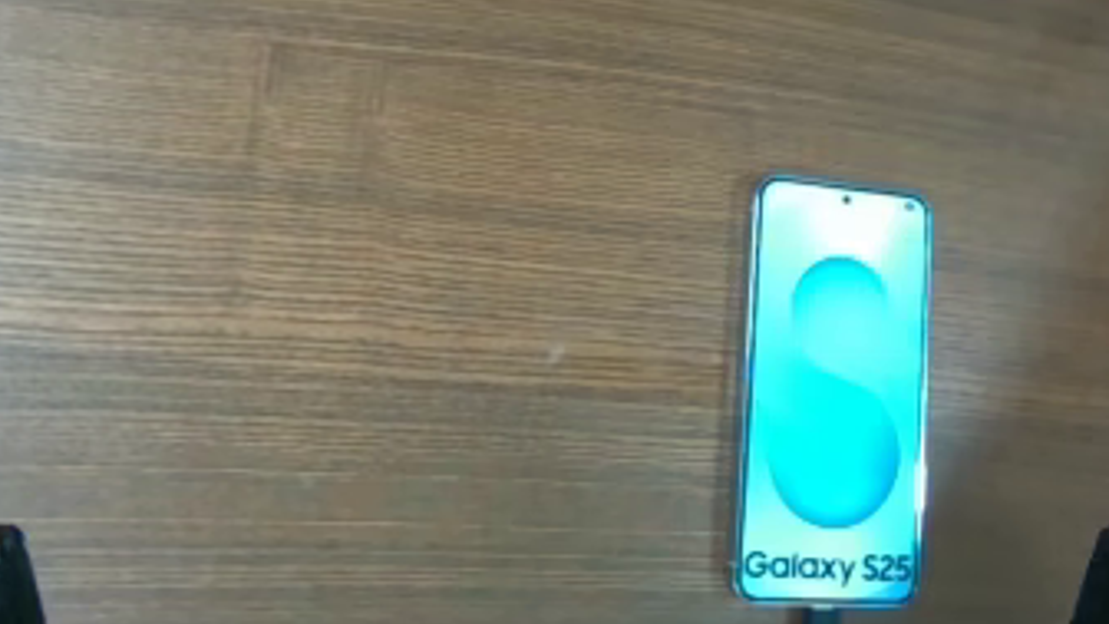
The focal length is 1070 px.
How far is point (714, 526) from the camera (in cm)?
36.6
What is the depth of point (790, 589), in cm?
36.2
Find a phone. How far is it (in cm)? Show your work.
Position in the image: (840, 255)
Endpoints: (827, 601), (841, 182)
Size in pixels = sqrt((841 - 827)^2 + (601 - 182)^2) = 419 px
Actual size: about 14.6 cm
Distance = focal length * actual size / size in pixels = 1070 * 14.6 / 419 = 37.3 cm
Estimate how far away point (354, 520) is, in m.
0.33
